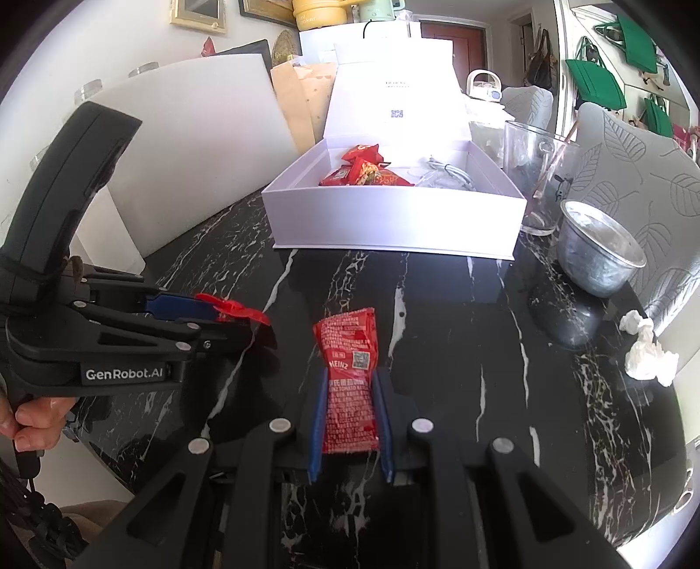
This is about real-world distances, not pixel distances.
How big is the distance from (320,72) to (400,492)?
0.57 m

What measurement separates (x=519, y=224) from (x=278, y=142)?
1.260 feet

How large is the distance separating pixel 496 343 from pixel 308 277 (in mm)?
149

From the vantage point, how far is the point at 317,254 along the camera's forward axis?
23.5 cm

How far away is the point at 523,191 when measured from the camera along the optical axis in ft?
0.68

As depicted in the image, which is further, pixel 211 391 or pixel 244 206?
pixel 244 206

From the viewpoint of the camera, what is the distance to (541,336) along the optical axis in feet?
0.49

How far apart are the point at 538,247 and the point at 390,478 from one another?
0.26 meters

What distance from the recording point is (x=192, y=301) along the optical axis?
6.04 inches

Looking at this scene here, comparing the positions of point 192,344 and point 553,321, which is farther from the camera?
point 553,321

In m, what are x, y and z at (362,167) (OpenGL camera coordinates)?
(0.017, 0.165, -0.300)

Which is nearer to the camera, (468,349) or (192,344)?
(192,344)

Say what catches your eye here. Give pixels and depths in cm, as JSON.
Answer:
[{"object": "Heinz ketchup sachet", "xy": [350, 381], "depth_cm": 11.9}, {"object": "open white box", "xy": [394, 223], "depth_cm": 21.0}]

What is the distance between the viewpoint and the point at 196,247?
28.0cm

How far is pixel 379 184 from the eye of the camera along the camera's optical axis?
27.9cm

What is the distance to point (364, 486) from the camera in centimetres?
10.7

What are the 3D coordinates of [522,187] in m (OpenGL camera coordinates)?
(0.170, 0.112, -0.205)

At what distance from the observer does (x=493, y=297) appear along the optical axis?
0.18 meters
